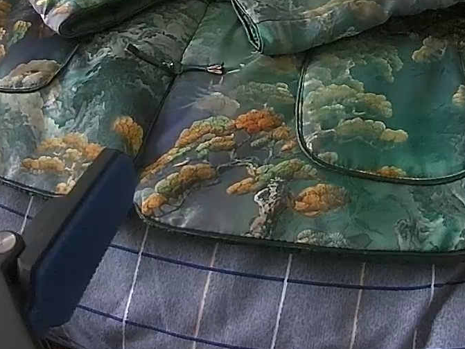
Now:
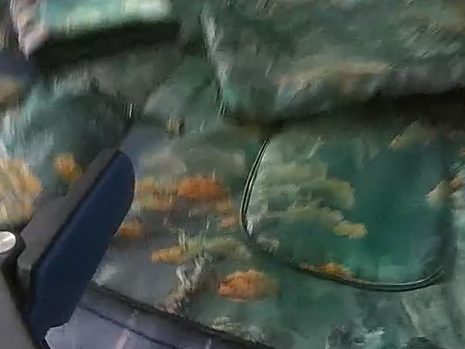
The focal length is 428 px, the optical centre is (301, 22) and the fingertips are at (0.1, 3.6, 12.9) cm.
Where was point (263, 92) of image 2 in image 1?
[293, 26]
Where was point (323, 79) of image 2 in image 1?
[344, 7]
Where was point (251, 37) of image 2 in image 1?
out of view
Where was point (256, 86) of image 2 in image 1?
[285, 22]
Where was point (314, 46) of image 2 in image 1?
out of view
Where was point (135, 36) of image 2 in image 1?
out of view
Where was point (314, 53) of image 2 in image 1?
out of view
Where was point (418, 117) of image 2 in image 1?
[430, 32]
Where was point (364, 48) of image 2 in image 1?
out of view
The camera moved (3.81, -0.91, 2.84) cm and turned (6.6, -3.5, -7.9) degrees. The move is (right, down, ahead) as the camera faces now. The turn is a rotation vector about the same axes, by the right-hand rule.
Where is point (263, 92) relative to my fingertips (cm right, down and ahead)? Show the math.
Same point in image 1: (293, 26)
Lens distortion: small
With the camera's turn undone = (293, 26) rotated by (-6.6, 3.5, 7.9) degrees = (315, 76)
Shift in x = 315 - 263 = 52 px
Pixels from centre = 315 - 301 = 14 px
Depth = (focal length * move right - pixels from centre * move ahead) / shift = (428 * 3.81 - 14 * 2.84) / 52 = (1630.68 - 39.76) / 52 = 1590.92 / 52 = 30.6 cm
Right of the camera = (x - centre x) * depth / focal length = (263 - 301) * 30.6 / 428 = -2.7 cm
Down from the camera = (y - centre y) * depth / focal length = (92 - 22) * 30.6 / 428 = 5.0 cm
Offset = (right, down, depth) - fingertips = (-2.7, 5.0, 30.6) - (0.1, 3.6, 12.9) = (-2.8, 1.4, 17.7) cm
If I closed now, would that point be between the fingertips? no
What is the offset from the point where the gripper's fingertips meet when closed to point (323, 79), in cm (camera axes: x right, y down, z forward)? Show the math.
Same point in image 1: (344, 7)
Lens distortion: small
With the camera's turn undone = (344, 7) rotated by (-6.6, 3.5, 7.9) degrees = (369, 64)
Shift in x = 369 - 323 = 46 px
Pixels from centre = 369 - 301 = 68 px
Depth = (focal length * move right - pixels from centre * move ahead) / shift = (428 * 3.81 - 68 * 2.84) / 46 = (1630.68 - 193.12) / 46 = 1437.56 / 46 = 31.3 cm
Right of the camera = (x - centre x) * depth / focal length = (323 - 301) * 31.3 / 428 = 1.6 cm
Down from the camera = (y - centre y) * depth / focal length = (79 - 22) * 31.3 / 428 = 4.2 cm
Offset = (right, down, depth) - fingertips = (1.6, 4.2, 31.3) - (0.1, 3.6, 12.9) = (1.5, 0.6, 18.4) cm
If I closed now, would that point be between the fingertips? no
